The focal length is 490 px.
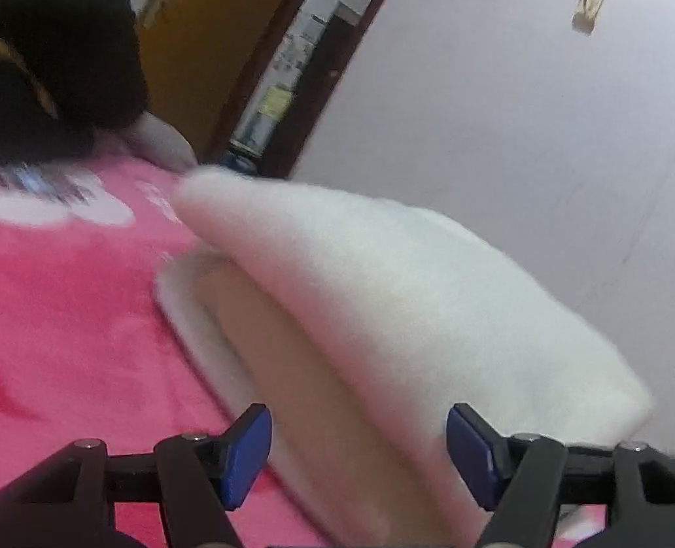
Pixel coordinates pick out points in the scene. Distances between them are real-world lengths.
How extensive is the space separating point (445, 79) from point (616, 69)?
1.784 ft

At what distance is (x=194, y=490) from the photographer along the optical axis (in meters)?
0.079

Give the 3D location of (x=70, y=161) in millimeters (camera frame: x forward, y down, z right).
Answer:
(540, -145, -336)

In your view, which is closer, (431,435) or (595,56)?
(431,435)

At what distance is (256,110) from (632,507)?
317.1cm

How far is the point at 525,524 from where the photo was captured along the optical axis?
0.214 feet

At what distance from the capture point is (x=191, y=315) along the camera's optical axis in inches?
11.45

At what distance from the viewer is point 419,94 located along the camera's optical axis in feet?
4.866

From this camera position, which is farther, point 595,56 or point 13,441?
point 595,56

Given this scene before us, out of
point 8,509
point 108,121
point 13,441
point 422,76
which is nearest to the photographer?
point 8,509

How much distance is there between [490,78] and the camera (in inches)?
51.56

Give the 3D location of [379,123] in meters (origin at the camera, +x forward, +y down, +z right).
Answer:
(1.581, -0.502, 0.135)

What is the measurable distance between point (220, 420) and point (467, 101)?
132.9 cm

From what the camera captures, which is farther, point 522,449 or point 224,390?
point 224,390

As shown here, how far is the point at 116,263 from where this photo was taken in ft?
1.154

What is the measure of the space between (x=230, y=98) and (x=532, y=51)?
155.3 cm

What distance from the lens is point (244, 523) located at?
0.185 meters

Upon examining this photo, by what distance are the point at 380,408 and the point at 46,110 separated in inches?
19.19

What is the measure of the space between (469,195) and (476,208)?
45mm

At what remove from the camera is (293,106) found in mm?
2869

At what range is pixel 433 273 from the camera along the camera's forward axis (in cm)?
21.6

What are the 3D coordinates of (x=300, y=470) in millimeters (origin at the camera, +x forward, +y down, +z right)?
(215, 91, -18)

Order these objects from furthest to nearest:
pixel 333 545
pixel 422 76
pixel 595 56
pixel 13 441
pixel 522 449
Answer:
pixel 422 76 → pixel 595 56 → pixel 333 545 → pixel 13 441 → pixel 522 449
